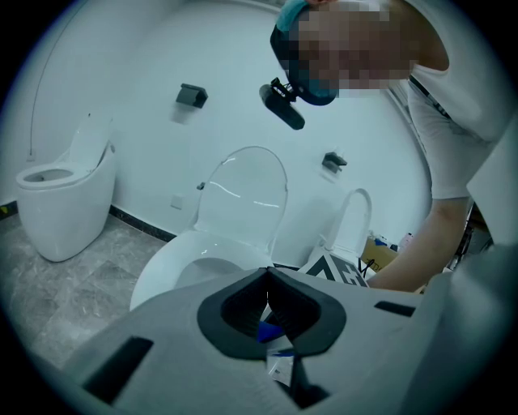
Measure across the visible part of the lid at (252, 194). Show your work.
Physical size ≈ 34.6 cm
Edges: (207, 182), (285, 204)
Apparent size = √((285 - 207)² + (204 - 182)²) = 81 px
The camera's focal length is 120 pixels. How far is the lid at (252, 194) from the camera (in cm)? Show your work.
Depth = focal length × physical size / apparent size = 120 × 34.6 / 81 = 51.3 cm
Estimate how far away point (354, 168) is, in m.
0.968
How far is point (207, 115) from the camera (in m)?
0.666
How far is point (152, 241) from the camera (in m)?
0.731
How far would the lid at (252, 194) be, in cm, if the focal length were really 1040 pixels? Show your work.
Depth = focal length × physical size / apparent size = 1040 × 34.6 / 81 = 444.2 cm
